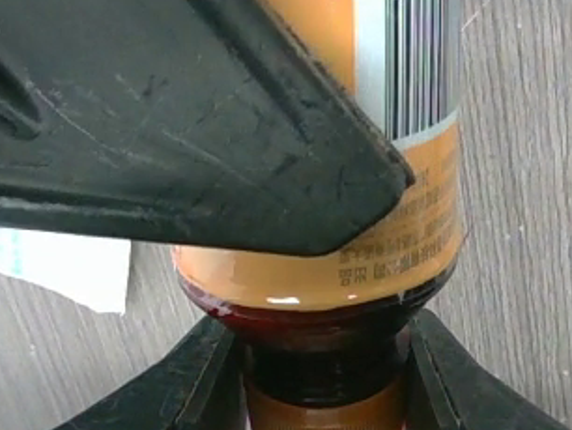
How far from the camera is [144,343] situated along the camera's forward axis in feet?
1.361

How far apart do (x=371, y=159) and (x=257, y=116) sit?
0.040 ft

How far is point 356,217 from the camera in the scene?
7.6 cm

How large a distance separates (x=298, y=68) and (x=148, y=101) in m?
0.014

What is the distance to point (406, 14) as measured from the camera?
8.3 centimetres

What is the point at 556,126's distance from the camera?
25.8 cm

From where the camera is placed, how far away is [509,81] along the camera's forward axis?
25.9 centimetres

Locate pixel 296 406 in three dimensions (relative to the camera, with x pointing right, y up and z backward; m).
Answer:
(0.002, -0.030, -0.114)

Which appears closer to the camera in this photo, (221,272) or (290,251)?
(290,251)

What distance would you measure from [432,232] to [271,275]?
0.022 m

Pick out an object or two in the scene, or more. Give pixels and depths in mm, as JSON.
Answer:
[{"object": "amber bottle", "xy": [408, 230], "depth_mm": 95}]

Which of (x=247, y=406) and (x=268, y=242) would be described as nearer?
(x=268, y=242)

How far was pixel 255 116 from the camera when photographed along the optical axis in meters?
0.071

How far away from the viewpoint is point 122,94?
6.9cm

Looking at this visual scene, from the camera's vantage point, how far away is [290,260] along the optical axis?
95 millimetres

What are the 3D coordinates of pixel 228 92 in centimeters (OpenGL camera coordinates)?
(-0.5, 1.1, -7.0)

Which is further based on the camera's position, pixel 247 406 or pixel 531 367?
pixel 531 367
